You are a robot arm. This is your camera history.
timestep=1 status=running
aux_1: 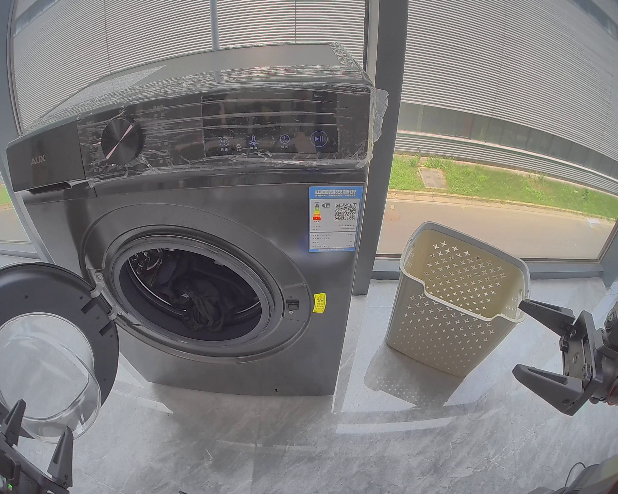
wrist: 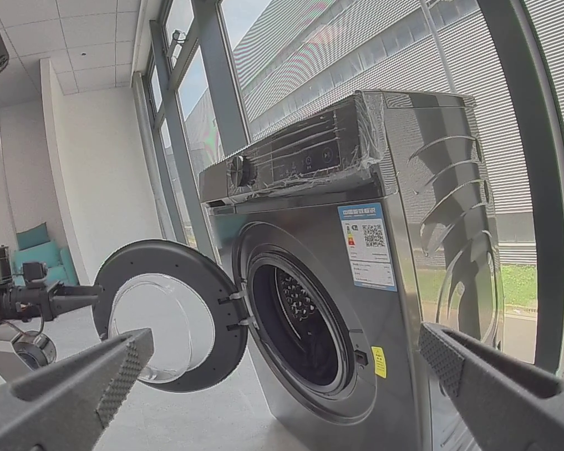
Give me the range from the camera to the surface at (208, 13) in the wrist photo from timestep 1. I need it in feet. 5.2
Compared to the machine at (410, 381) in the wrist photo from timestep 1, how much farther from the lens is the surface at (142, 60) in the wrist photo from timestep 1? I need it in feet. 10.5
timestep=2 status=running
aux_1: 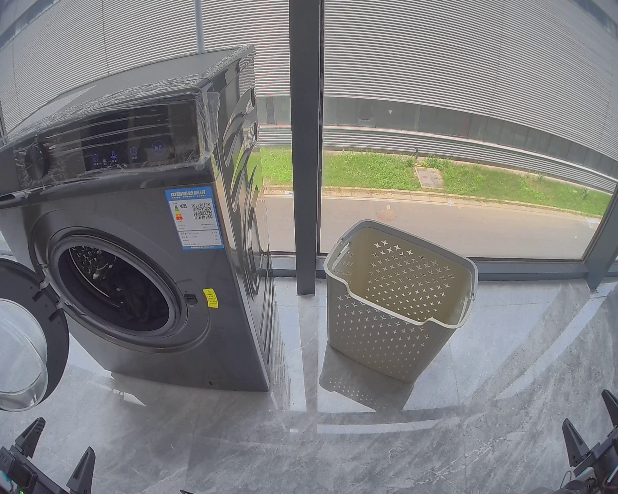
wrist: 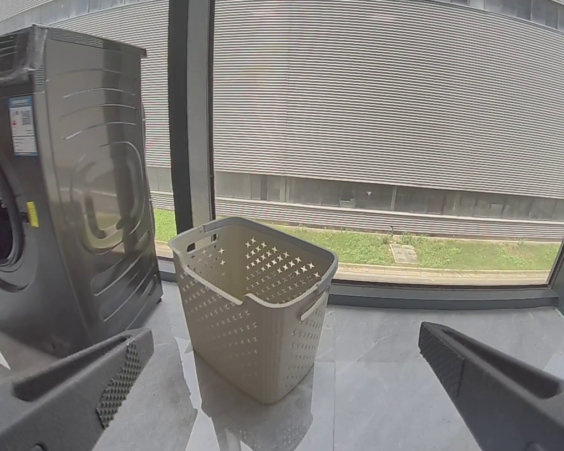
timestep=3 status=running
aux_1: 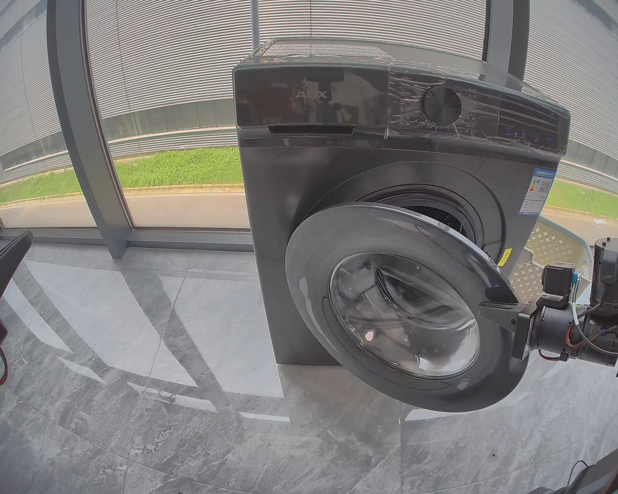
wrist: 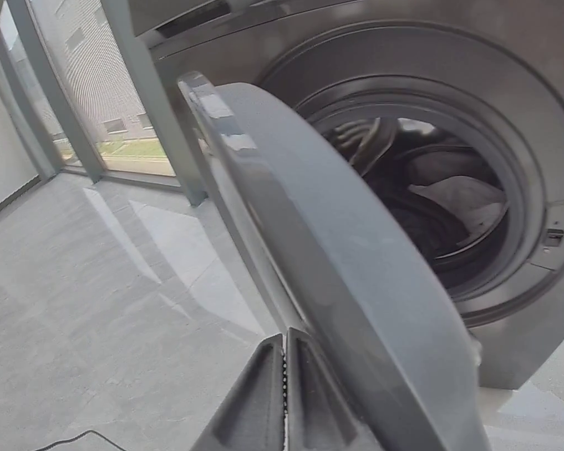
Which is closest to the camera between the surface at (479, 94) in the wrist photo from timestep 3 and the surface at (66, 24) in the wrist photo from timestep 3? surface at (479, 94) in the wrist photo from timestep 3
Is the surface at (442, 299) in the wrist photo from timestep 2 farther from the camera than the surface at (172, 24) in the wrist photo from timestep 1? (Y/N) N
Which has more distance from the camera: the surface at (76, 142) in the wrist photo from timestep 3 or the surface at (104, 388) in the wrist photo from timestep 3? surface at (76, 142) in the wrist photo from timestep 3
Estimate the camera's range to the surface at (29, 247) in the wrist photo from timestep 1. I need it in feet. 10.9
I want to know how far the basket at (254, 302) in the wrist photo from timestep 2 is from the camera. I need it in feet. 1.7
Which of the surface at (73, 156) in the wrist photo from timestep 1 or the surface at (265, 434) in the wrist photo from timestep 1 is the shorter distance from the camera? surface at (265, 434) in the wrist photo from timestep 1
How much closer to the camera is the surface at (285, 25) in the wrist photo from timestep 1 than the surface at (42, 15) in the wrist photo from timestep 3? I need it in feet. 0.9
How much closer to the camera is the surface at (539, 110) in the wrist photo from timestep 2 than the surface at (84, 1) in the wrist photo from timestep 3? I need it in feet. 1.3
